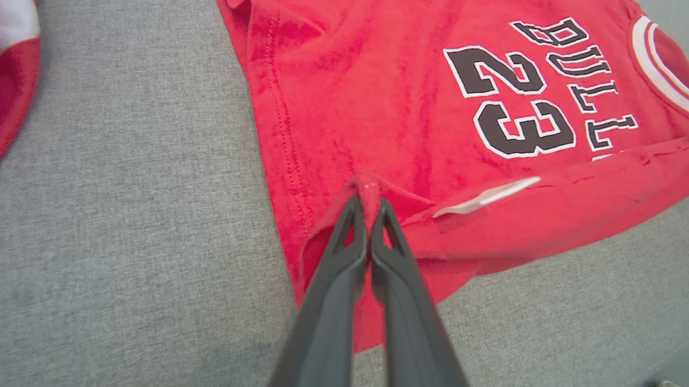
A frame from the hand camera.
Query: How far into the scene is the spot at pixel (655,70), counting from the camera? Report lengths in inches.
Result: About 10.4 inches.
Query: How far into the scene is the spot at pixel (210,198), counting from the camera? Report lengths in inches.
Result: About 6.1 inches.
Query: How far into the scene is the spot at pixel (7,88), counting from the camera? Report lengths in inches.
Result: About 5.5 inches.
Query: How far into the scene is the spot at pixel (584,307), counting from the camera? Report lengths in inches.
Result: About 7.5 inches.
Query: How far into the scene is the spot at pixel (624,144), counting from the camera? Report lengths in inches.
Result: About 9.1 inches.
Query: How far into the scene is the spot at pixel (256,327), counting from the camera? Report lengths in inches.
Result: About 5.6 inches.
